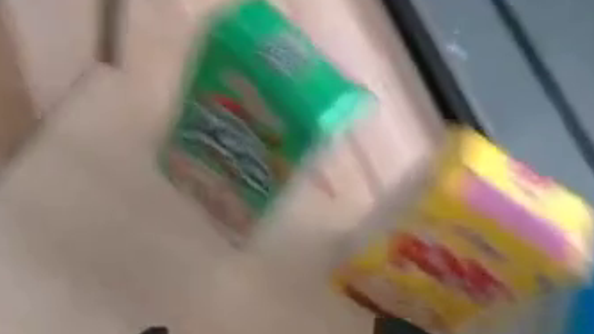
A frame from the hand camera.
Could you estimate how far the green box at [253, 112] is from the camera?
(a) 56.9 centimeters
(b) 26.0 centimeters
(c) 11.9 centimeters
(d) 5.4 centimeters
b
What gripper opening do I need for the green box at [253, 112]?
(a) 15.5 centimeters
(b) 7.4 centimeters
b
